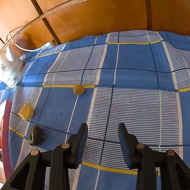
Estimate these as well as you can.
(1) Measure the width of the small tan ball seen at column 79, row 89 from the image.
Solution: Around 27 millimeters
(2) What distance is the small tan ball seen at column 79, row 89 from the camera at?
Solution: Around 216 millimeters
